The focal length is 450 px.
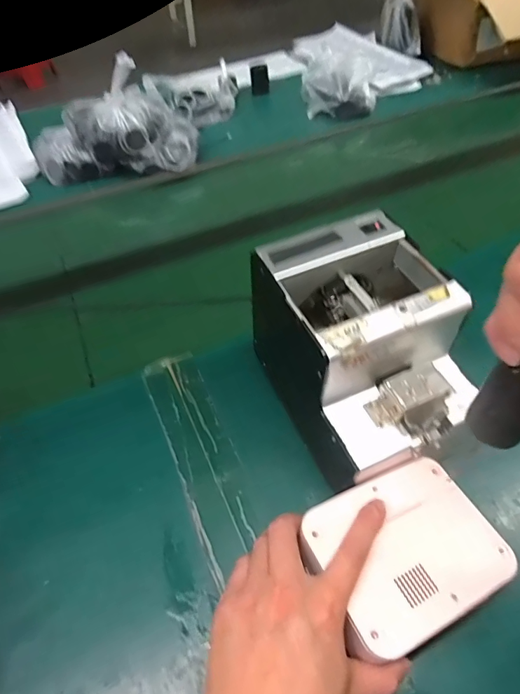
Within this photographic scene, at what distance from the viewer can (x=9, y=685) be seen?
1.016 feet

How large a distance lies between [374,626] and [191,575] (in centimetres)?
14.6

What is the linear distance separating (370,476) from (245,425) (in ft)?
0.437

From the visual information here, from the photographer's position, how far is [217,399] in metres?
0.447

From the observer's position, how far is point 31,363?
0.508 meters

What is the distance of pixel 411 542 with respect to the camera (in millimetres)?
310

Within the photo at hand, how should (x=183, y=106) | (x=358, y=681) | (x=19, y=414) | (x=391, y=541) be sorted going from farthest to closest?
(x=183, y=106) > (x=19, y=414) > (x=391, y=541) > (x=358, y=681)

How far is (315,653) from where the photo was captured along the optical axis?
0.803ft

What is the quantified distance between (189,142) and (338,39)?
689mm

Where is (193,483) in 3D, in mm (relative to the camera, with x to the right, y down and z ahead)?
(-59, 121, 395)

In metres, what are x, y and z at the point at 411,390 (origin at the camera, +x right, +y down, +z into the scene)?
(0.112, 0.032, 0.329)

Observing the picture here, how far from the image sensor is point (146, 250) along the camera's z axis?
0.646 meters

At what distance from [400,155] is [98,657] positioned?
0.815 m

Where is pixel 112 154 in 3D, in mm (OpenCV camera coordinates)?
(-242, -315, 731)

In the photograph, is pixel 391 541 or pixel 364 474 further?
pixel 364 474

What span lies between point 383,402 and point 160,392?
22.7 centimetres

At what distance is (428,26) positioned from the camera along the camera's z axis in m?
1.018

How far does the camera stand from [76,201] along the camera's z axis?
676mm

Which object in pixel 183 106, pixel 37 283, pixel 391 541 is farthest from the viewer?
pixel 183 106

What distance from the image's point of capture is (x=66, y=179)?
28.53 inches

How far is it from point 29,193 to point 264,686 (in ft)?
2.466

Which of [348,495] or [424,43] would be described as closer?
[348,495]

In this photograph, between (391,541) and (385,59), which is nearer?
(391,541)
